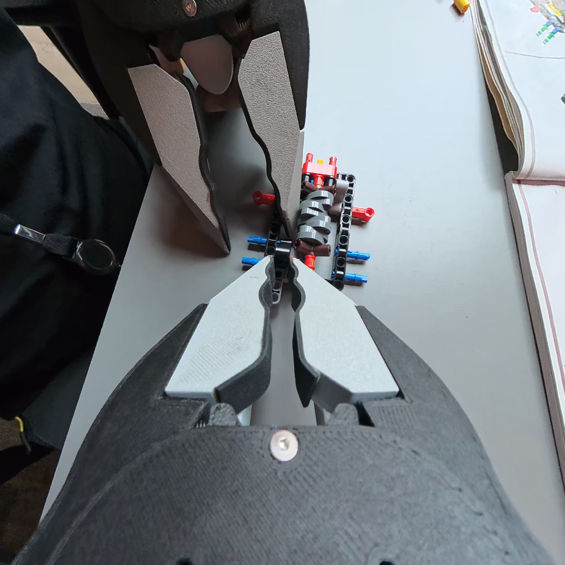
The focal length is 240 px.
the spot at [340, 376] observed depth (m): 0.068
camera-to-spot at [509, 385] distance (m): 0.148
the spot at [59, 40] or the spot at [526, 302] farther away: spot at [59, 40]
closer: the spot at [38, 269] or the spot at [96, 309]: spot at [38, 269]
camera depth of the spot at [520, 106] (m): 0.176
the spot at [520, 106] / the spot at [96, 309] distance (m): 0.396
